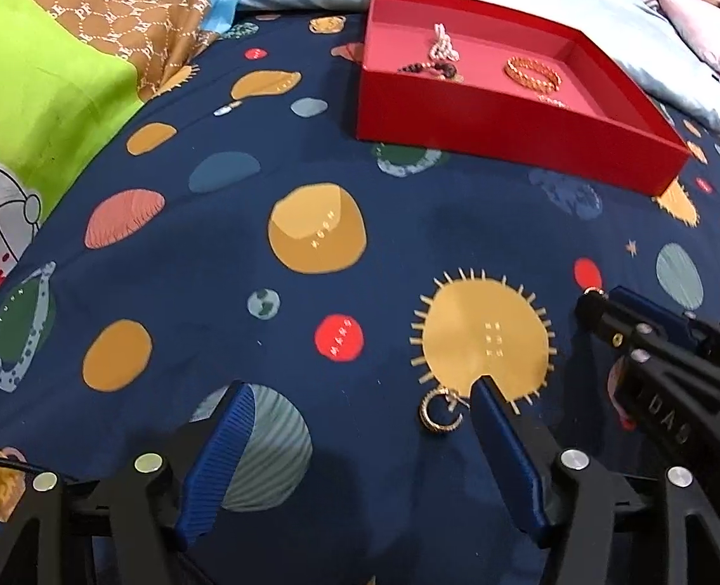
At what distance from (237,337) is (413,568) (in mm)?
112

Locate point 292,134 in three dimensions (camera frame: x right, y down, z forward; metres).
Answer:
(-0.041, -0.097, 0.224)

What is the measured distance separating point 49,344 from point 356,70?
28.4 cm

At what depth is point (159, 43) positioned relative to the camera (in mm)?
253

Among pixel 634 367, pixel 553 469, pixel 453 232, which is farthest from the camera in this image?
pixel 453 232

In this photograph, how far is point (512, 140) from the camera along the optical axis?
8.31 inches

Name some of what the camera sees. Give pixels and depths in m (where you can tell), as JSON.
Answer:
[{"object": "gold bracelet", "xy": [531, 73]}, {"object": "dark bead bracelet", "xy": [443, 68]}, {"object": "gold hoop earring", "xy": [440, 413]}, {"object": "red box", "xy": [510, 133], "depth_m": 0.207}]

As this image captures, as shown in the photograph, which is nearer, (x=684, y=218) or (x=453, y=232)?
(x=453, y=232)

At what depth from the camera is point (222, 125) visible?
0.744 ft

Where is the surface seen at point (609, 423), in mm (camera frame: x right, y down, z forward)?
(114, 61, 145)

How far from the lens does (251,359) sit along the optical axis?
14.8 cm

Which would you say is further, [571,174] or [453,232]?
[571,174]

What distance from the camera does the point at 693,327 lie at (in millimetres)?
129

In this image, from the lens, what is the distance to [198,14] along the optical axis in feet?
0.879

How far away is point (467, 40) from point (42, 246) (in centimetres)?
41.8

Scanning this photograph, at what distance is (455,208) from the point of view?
0.652 feet

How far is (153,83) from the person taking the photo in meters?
0.257

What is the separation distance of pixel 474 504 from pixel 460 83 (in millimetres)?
200
